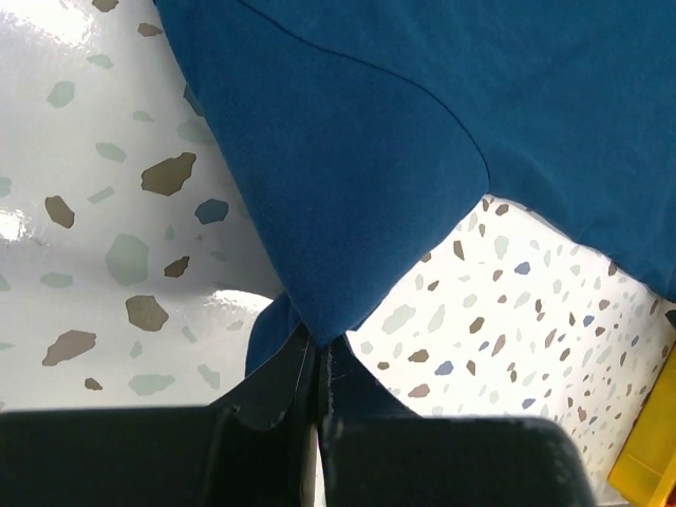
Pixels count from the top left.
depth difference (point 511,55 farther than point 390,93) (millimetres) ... 36
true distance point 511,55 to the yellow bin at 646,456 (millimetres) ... 530
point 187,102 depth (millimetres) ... 180
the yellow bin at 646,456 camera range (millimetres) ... 511
